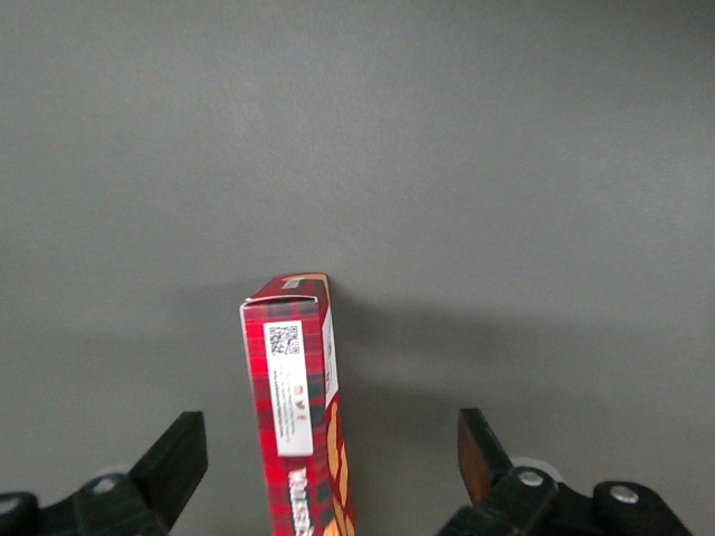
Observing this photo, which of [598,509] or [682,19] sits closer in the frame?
[598,509]

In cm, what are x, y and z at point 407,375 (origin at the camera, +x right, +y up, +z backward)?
(3.6, -7.9, -33.5)

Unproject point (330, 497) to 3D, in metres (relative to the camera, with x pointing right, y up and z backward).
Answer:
(-0.018, -0.129, -0.249)

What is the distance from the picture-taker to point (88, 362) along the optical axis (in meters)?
0.334

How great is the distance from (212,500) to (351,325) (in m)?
0.186

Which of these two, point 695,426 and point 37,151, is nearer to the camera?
point 37,151

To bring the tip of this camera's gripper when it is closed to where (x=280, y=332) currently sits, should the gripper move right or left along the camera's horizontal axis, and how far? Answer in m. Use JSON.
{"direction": "left", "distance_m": 0.030}

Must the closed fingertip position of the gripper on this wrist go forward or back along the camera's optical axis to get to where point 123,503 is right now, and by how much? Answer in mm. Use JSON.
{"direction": "back", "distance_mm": 67}

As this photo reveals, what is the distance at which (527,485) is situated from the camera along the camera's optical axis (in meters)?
0.100

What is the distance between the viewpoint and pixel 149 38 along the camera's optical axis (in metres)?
0.300

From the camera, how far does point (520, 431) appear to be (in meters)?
0.341

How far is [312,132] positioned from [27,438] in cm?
32.9

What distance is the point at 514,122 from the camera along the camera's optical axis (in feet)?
1.009

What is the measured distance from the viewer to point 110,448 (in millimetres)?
344

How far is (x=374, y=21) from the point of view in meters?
0.298

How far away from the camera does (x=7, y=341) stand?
0.332 metres

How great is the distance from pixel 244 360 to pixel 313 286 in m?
0.107

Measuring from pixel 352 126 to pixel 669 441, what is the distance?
1.141 feet

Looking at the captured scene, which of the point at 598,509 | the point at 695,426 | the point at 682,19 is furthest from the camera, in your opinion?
the point at 695,426

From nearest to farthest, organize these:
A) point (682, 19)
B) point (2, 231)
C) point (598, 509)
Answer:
1. point (598, 509)
2. point (682, 19)
3. point (2, 231)

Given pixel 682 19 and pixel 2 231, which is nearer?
pixel 682 19

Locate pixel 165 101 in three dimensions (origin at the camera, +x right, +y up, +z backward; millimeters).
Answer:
(-138, 123, -306)

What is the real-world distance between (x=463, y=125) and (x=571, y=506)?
0.865ft

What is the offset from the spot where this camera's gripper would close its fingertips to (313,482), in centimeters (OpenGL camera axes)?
(-1.4, -6.5, -7.9)

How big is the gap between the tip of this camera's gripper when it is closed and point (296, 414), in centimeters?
8.0

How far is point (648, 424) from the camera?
0.340 meters

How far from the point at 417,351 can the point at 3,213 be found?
1.061 feet
